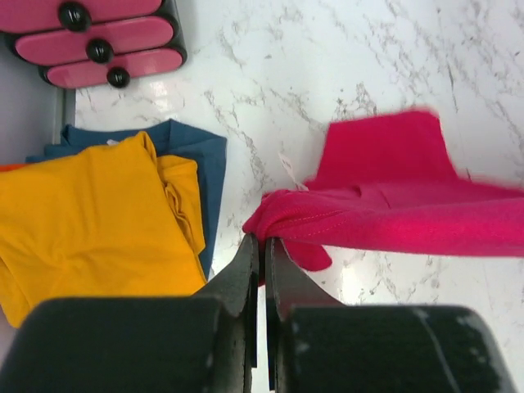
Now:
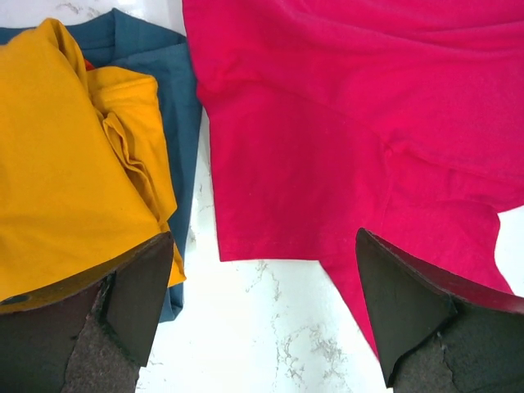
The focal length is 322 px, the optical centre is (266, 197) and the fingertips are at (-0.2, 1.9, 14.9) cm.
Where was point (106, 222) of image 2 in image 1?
[162, 253]
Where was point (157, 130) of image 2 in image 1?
[195, 194]
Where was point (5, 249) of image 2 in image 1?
[94, 268]
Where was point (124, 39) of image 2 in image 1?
[175, 137]
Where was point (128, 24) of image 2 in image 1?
[179, 128]
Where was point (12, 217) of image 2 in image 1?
[101, 248]
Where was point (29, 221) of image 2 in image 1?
[111, 251]
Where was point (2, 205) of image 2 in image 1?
[96, 240]
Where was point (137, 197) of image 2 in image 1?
[182, 237]
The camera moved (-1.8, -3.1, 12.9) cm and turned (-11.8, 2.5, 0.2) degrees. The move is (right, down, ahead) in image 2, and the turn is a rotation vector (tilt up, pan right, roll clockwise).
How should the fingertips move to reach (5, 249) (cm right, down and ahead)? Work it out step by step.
Same point in image 1: (94, 268)
Lens distortion: small
With the camera's turn undone = (94, 268) rotated by (11.8, -2.5, -0.2) degrees = (80, 202)
Shift in x = 80 − 5 = 75 px
Pixels from centre = 80 − 266 = -186 px
Depth = (focal length × move right − pixels from centre × move ahead) ÷ shift = (322 × (-1.8) − (-186) × 12.9) ÷ 75 = (-579.6 − (-2399.4)) ÷ 75 = 1819.8 ÷ 75 = 24.3 cm
Right of the camera ≈ -20.0 cm
Down from the camera ≈ 4.0 cm
Offset = (right, down, depth) − fingertips = (-20.0, 4.0, 24.3) − (-0.2, 1.9, 14.9) = (-19.8, 2.1, 9.4) cm
Would closing now pinch that exact spot? no
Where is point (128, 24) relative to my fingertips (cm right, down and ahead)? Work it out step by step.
Same point in image 1: (179, 128)
Lens distortion: small
With the camera's turn undone = (179, 128) rotated by (11.8, -2.5, -0.2) degrees = (157, 53)
Shift in x = 157 − 128 = 29 px
Pixels from centre = 157 − 266 = -109 px
Depth = (focal length × move right − pixels from centre × move ahead) ÷ shift = (322 × (-1.8) − (-109) × 12.9) ÷ 29 = (-579.6 − (-1406.1)) ÷ 29 = 826.5 ÷ 29 = 28.5 cm
Right of the camera ≈ -12.4 cm
Down from the camera ≈ -15.5 cm
Offset = (right, down, depth) − fingertips = (-12.4, -15.5, 28.5) − (-0.2, 1.9, 14.9) = (-12.2, -17.4, 13.6) cm
Would closing now pinch that exact spot? no
